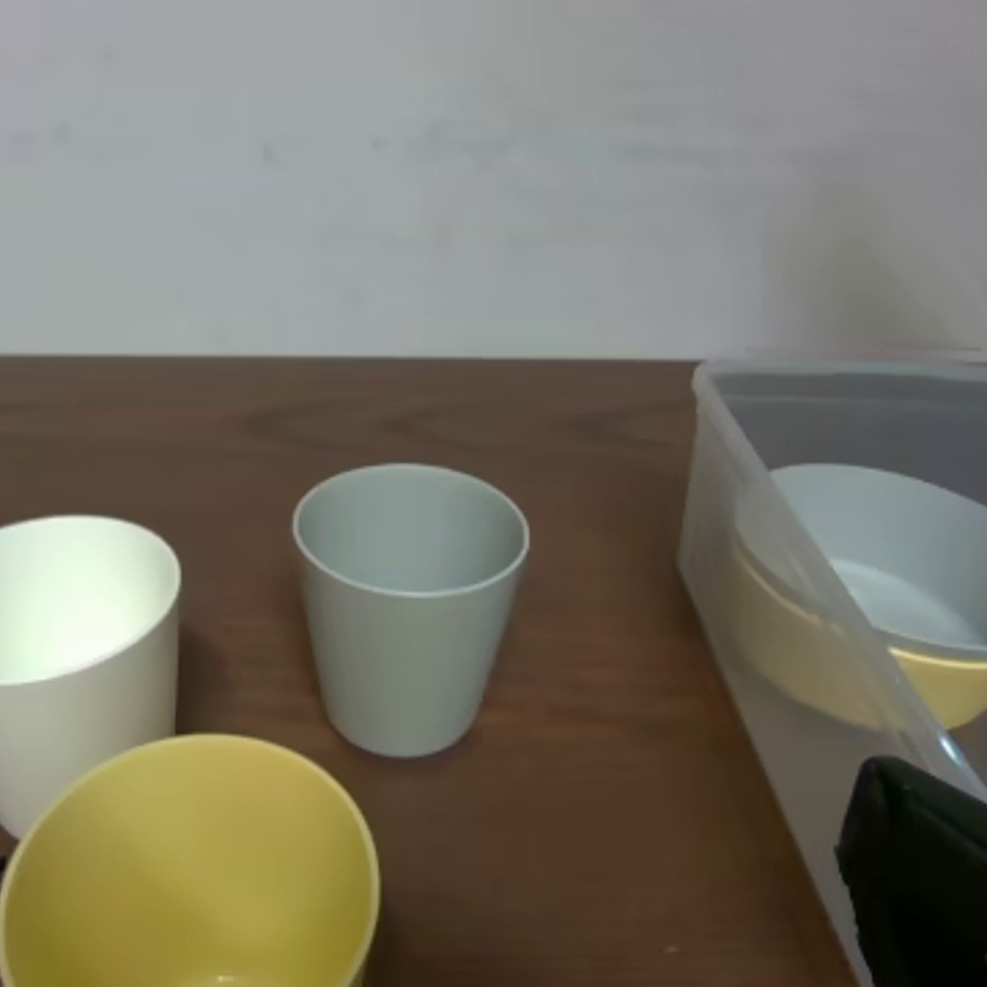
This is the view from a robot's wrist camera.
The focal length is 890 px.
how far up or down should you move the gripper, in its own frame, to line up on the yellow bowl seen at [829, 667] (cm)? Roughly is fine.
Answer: 8 centimetres down
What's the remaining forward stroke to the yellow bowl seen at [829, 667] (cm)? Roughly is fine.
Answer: 13 centimetres
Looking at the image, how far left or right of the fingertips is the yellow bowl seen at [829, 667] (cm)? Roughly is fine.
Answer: 12 centimetres to the right
